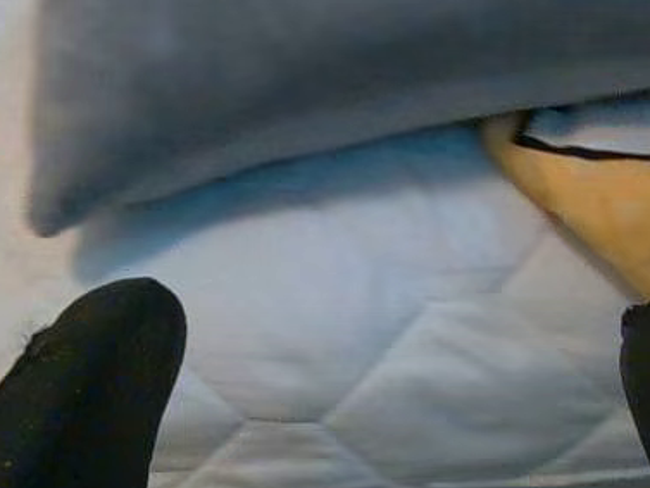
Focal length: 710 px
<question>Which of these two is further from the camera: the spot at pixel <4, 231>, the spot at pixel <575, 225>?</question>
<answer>the spot at pixel <4, 231></answer>
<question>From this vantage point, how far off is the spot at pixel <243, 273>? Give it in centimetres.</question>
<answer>~34.8cm</answer>
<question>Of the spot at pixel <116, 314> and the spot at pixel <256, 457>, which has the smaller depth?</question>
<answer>the spot at pixel <116, 314></answer>
